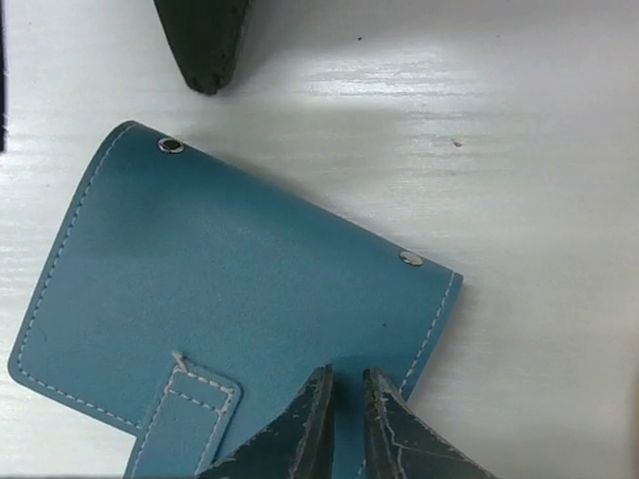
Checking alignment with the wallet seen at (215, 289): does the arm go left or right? left
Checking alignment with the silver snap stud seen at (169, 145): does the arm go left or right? left
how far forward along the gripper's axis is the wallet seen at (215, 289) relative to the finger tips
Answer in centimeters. 1.9
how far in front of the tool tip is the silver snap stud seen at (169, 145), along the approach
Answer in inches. 2.1
